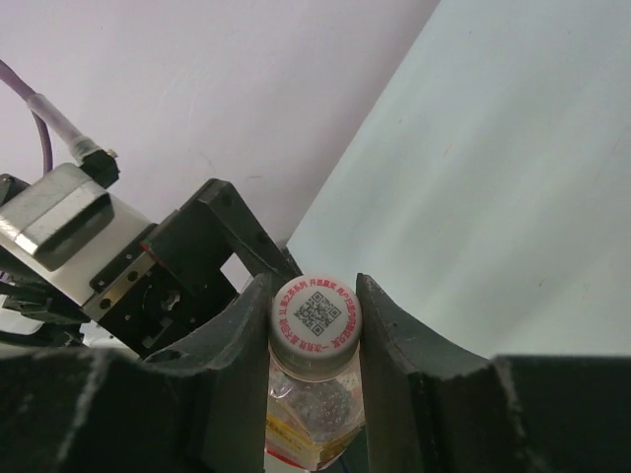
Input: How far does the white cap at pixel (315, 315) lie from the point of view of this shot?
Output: Approximately 0.122 metres.
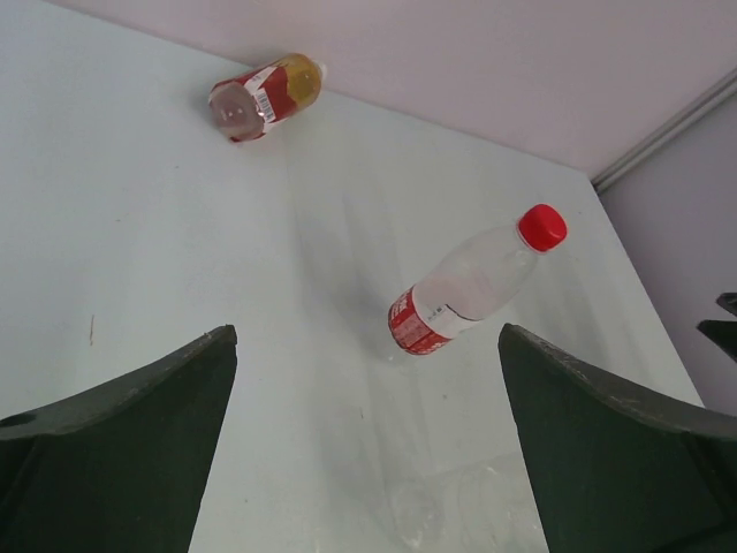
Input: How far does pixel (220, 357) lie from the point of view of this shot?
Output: Approximately 0.133 metres.
